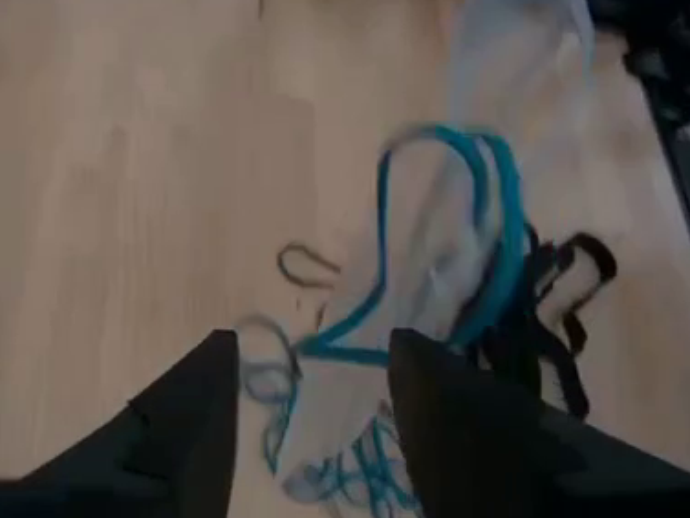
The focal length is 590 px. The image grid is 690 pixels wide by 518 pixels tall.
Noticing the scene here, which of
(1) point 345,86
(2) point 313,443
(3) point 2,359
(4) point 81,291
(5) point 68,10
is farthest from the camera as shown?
(1) point 345,86

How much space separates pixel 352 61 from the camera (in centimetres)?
46.5

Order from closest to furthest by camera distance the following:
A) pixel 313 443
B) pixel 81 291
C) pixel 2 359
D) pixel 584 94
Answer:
pixel 2 359
pixel 81 291
pixel 313 443
pixel 584 94

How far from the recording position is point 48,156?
31.9 centimetres

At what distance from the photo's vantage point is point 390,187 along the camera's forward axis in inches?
16.93

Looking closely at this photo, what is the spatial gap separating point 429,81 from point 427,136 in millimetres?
70

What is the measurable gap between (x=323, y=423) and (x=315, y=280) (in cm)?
8.7

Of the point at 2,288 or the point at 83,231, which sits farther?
the point at 83,231

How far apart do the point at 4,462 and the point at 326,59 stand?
1.139 ft

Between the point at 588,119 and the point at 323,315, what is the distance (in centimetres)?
35.8

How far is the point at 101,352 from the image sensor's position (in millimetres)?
295

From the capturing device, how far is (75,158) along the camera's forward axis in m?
0.327

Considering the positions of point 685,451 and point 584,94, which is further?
point 584,94

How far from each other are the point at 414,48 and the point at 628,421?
33.0cm

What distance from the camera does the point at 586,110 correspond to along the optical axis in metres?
0.585

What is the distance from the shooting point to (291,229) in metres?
0.379

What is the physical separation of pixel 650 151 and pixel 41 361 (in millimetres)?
571

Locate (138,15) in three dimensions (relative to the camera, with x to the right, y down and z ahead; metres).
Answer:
(-0.141, -0.167, 0.387)

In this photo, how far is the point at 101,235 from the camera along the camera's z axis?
1.042 feet

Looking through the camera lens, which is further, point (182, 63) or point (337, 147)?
point (337, 147)

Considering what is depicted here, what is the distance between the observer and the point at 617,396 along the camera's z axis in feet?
1.501

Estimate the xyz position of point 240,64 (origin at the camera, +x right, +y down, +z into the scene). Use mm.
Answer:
(-75, -138, 412)

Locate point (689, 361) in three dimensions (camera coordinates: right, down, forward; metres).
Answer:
(0.270, 0.081, 0.511)
